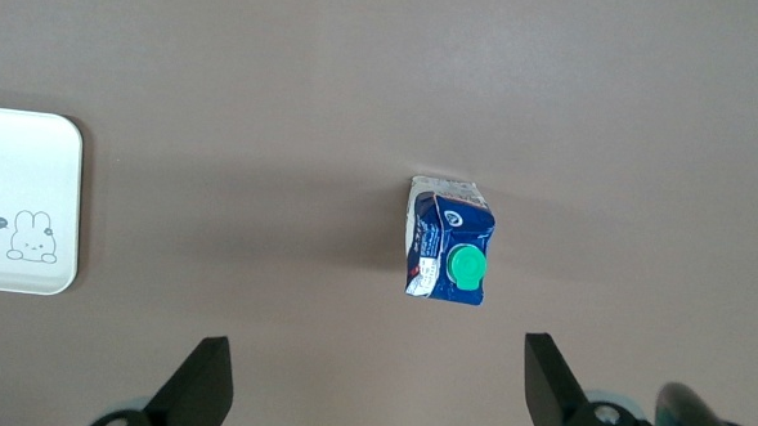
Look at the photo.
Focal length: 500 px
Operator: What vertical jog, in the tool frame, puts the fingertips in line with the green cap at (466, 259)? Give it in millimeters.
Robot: The up/down offset of the green cap at (466, 259) from the tool axis, in gripper coordinates, is 47 mm down.
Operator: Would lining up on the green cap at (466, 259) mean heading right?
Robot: yes
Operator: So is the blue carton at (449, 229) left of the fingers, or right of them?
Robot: Confirmed: right.
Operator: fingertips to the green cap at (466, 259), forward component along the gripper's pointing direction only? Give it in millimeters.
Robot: Close to 234 mm.
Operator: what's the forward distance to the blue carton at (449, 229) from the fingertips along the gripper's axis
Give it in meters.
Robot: The blue carton at (449, 229) is 0.241 m ahead.
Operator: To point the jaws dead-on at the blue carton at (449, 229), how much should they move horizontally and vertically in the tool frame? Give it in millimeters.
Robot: Go 45 mm to the right and 24 mm down.
